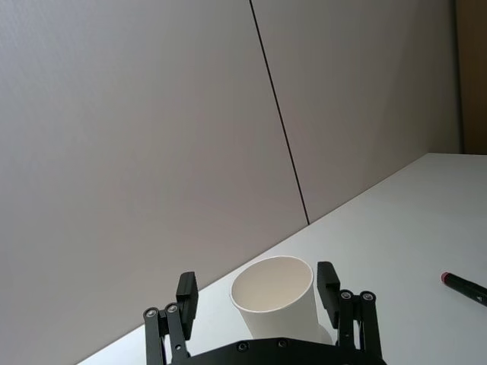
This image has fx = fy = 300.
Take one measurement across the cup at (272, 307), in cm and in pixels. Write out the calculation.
Real size ≈ 7.0 cm
Opposite edges: (242, 316), (313, 297)
Apparent size = √((313 - 242)² + (316 - 297)²) = 73 px
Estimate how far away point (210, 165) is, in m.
0.507
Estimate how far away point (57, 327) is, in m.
0.426
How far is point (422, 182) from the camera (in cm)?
64.7
